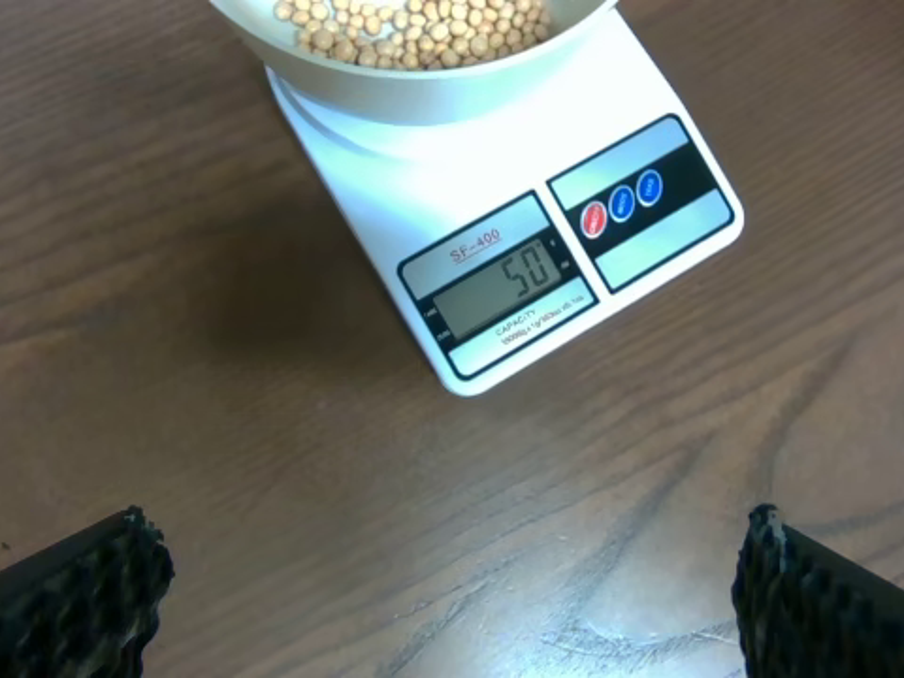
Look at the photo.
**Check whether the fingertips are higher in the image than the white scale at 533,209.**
No

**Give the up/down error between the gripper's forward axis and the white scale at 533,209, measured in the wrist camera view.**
Up by 9 millimetres

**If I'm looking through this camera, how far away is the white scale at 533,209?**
Around 256 millimetres

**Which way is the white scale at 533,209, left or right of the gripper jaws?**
Right

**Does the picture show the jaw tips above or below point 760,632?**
Above

